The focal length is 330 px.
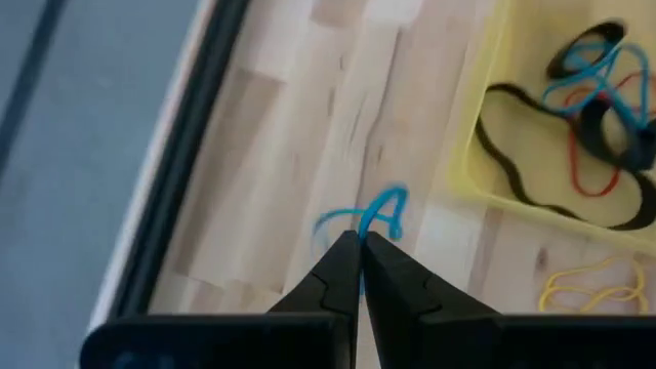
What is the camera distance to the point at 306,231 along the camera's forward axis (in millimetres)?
255

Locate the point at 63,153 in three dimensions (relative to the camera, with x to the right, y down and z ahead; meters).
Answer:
(-0.619, -0.079, 0.759)

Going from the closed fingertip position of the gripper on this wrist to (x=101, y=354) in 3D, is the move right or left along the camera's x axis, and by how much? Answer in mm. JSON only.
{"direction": "left", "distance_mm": 35}

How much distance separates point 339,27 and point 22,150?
2.923ft

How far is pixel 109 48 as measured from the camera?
0.767m

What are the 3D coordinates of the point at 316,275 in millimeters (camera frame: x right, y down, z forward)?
(-3, 19, 73)

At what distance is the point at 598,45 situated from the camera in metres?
0.241

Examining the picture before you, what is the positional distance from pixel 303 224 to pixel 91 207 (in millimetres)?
712

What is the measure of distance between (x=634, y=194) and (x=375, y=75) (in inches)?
8.30

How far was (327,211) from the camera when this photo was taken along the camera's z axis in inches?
10.05

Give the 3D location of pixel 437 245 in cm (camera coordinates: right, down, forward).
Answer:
(7.9, 4.3, 24.8)

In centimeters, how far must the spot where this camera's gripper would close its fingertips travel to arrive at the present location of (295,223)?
15.1

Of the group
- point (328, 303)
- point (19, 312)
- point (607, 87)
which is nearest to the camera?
point (328, 303)

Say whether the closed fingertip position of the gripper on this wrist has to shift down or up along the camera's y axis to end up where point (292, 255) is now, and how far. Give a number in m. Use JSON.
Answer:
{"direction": "down", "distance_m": 0.033}

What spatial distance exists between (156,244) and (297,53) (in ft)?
0.612

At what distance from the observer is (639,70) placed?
0.820 ft

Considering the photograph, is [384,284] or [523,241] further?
[523,241]

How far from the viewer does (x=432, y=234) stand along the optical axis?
0.817ft

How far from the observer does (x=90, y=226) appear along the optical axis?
74.0 centimetres

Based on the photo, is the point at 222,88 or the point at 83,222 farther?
the point at 83,222

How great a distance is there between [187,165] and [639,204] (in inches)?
13.32

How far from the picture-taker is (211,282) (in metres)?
0.255

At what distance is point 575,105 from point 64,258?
0.955 metres

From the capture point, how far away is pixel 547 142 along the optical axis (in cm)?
24.9

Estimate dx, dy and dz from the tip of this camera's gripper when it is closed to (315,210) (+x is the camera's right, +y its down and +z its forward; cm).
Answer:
(-2.2, -0.1, 14.6)

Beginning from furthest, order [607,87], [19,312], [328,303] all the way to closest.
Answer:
[19,312] → [607,87] → [328,303]
